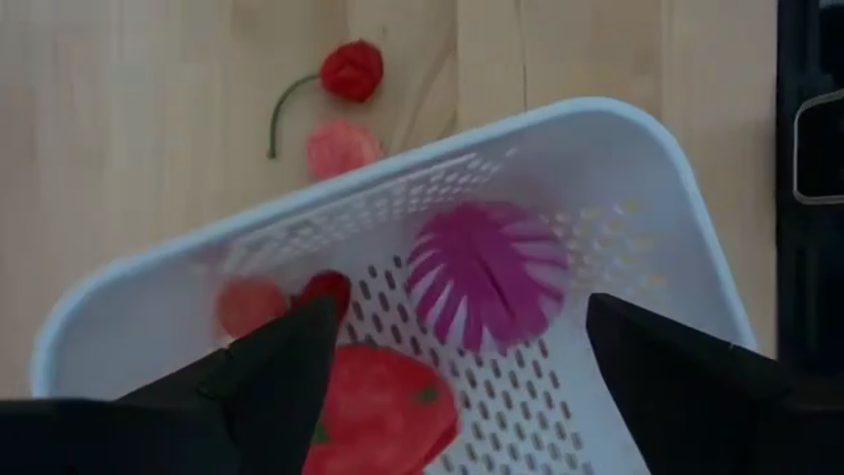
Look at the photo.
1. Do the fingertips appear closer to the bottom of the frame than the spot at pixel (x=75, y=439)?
No.
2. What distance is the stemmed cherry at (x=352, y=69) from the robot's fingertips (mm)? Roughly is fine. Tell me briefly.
Something like 108 mm.
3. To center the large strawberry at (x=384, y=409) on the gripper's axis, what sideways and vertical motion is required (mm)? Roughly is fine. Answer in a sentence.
I'd say 25 mm to the left and 54 mm down.
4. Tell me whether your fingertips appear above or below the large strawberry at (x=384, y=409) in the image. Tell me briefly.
In the image, the fingertips are above the large strawberry at (x=384, y=409).
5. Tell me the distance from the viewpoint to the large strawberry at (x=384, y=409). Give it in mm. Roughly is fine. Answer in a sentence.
The camera is 153 mm from the large strawberry at (x=384, y=409).
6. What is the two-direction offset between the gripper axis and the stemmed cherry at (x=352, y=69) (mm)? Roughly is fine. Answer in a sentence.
To line the gripper up with the stemmed cherry at (x=352, y=69) in its own frame, it should move 38 mm to the left and 62 mm up.
